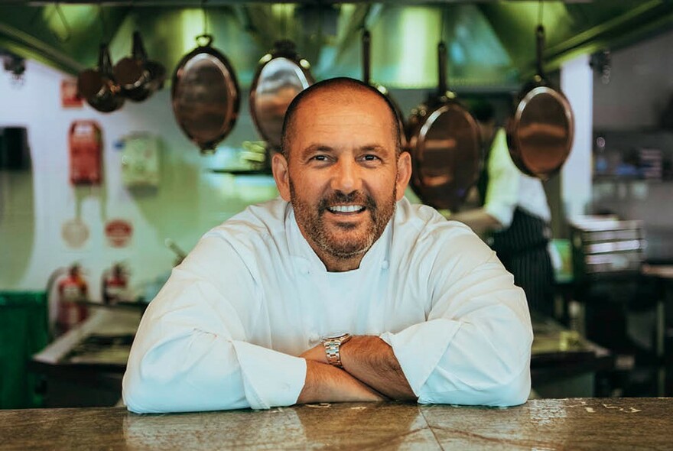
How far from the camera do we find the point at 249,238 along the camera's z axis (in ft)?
6.77

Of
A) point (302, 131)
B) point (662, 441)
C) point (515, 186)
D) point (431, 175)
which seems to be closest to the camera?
point (662, 441)

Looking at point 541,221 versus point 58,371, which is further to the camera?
point 541,221

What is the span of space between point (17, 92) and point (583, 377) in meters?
3.51

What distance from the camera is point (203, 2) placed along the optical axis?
9.34ft

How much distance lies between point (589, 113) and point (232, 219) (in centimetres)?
426

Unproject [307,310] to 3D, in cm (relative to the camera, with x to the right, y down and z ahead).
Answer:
(-7, 20, 204)

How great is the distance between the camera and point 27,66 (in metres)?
4.93

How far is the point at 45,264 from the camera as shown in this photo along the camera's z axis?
5.00 m

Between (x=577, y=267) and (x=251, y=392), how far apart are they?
402 centimetres

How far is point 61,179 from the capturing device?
5.00 metres

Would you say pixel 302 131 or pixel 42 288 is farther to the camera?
pixel 42 288

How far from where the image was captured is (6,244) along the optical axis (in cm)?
498

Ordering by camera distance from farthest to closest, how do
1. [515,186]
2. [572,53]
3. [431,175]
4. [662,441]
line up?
[515,186], [572,53], [431,175], [662,441]

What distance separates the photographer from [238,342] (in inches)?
66.4

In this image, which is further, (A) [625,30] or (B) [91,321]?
(B) [91,321]

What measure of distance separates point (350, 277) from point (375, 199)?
8.6 inches

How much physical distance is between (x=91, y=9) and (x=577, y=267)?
318 cm

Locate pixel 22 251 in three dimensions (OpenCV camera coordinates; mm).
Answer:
(-1823, 153, 4980)

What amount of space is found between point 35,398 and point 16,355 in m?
0.26

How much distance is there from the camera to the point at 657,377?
16.8ft

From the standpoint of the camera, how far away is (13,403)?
4.56m

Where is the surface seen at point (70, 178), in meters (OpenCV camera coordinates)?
(-1.54, -0.27, 4.98)
